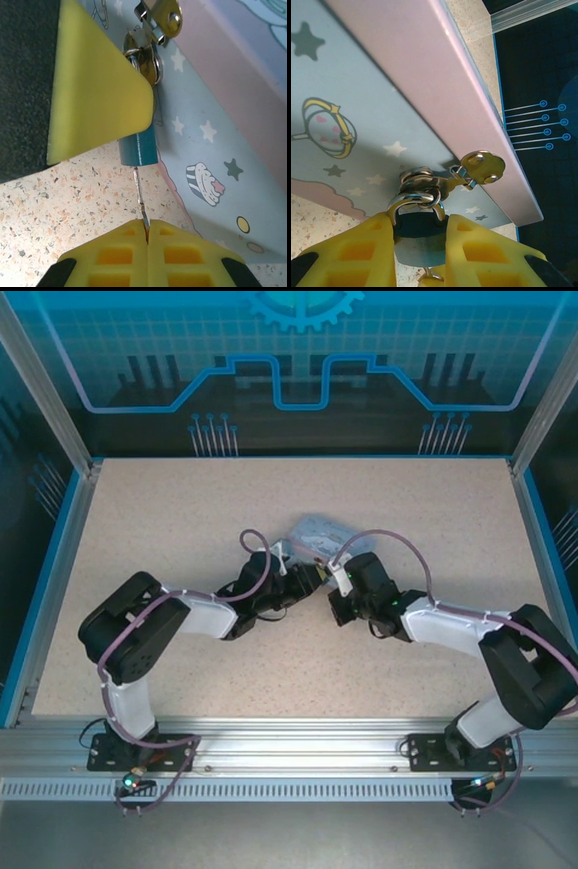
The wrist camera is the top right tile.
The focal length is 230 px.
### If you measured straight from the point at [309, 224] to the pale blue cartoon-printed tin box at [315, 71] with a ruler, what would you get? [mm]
My estimate is 103 mm.

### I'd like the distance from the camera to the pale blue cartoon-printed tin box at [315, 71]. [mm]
57 mm, roughly.

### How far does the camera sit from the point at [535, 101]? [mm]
It's about 627 mm away.

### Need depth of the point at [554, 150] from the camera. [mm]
The depth is 598 mm.

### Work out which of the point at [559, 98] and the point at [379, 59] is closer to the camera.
The point at [379, 59] is nearer the lens.

